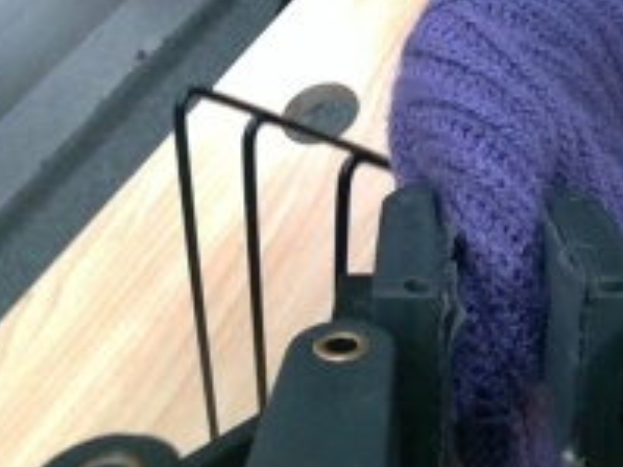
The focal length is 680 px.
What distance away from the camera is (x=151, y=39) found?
1.476 m

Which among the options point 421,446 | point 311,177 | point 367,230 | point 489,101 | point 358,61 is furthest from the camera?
point 358,61

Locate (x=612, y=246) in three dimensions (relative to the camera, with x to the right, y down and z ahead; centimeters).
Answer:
(3.8, 0.2, 8.1)

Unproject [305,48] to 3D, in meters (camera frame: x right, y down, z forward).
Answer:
(-0.003, -0.123, 0.451)

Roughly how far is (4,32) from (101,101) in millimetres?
415

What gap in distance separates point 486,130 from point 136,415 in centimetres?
29.1

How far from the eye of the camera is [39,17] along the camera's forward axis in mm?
1633

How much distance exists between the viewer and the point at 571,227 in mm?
86

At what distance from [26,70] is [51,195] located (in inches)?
15.06

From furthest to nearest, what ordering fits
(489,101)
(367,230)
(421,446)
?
(367,230) → (489,101) → (421,446)

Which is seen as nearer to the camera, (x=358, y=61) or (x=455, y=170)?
(x=455, y=170)

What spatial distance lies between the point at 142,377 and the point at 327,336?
305 millimetres

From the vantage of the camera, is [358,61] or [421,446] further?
[358,61]

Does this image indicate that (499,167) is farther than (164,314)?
No

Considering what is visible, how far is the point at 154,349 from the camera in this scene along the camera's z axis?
0.366 metres

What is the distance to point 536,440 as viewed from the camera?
0.298ft

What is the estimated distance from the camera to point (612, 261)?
0.254 ft

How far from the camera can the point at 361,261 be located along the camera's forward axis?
35.0cm

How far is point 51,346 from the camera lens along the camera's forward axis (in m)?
0.389

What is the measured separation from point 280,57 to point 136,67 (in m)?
1.063

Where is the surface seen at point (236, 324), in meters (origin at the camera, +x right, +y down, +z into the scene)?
(-0.036, 0.046, 0.358)

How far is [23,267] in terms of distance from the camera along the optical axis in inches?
49.08

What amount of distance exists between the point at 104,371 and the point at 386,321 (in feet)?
1.045
